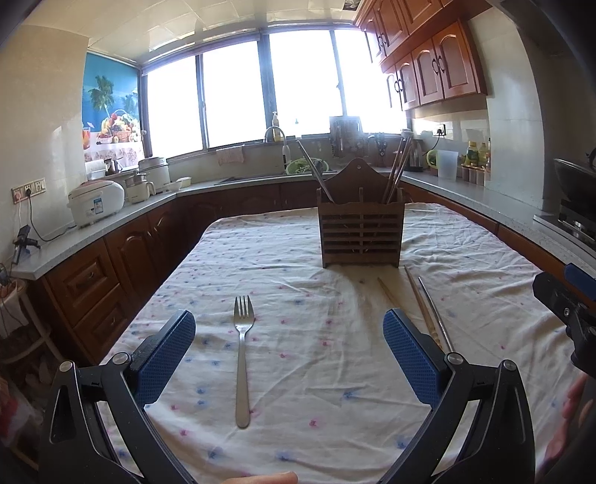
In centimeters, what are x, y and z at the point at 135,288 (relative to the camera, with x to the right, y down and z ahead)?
(-76.8, 22.4, 97.6)

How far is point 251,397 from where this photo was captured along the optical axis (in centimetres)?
18.4

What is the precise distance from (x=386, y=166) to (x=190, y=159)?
1.692 m

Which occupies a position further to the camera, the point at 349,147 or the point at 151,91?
the point at 151,91

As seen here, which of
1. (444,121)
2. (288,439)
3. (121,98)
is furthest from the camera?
(121,98)

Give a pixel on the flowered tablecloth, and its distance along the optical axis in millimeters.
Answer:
(304, 391), 186 millimeters

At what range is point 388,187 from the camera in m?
0.380

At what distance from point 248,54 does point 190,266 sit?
2220 millimetres

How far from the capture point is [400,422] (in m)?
0.135

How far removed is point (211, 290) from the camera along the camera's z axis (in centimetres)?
37.0

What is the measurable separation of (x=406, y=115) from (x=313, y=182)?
4.458 feet

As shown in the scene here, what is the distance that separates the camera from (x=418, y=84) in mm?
1046

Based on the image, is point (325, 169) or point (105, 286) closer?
point (105, 286)

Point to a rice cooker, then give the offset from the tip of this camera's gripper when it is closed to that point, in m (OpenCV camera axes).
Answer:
(95,201), offset (-1.005, -0.258, 0.758)

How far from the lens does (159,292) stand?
0.372 m

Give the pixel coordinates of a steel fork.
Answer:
[242,357]

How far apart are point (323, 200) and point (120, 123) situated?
217.9cm

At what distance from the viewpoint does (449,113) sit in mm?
1153

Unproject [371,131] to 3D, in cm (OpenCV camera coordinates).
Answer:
(77.9, -104.2, 183.5)

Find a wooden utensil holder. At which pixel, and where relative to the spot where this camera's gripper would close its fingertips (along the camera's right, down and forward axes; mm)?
(360, 231), offset (123, -57, 241)

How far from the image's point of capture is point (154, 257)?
1167mm
